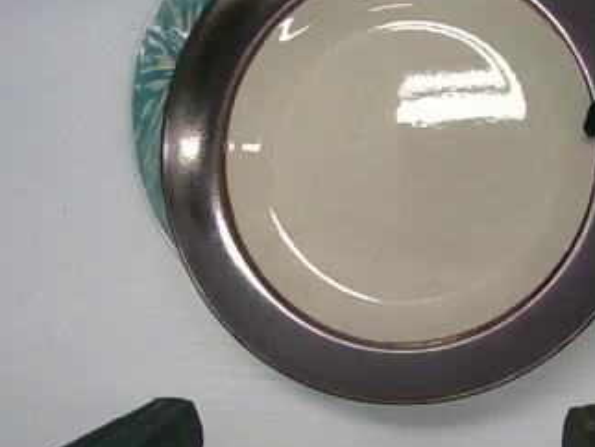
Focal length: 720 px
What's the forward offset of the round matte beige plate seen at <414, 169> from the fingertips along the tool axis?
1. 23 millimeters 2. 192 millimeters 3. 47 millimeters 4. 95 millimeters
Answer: 2. 192 millimeters
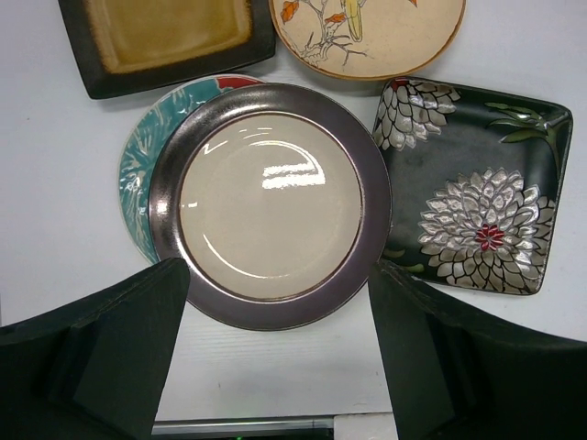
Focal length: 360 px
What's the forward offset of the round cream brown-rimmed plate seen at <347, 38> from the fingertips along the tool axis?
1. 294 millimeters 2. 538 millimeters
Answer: 1. 294 millimeters
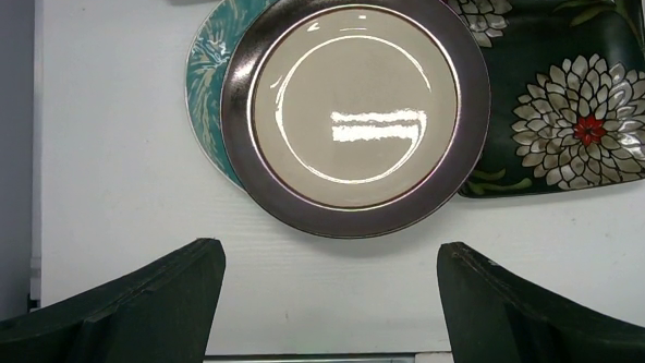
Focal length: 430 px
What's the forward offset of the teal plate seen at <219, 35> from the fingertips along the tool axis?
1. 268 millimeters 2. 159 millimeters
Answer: 1. 268 millimeters
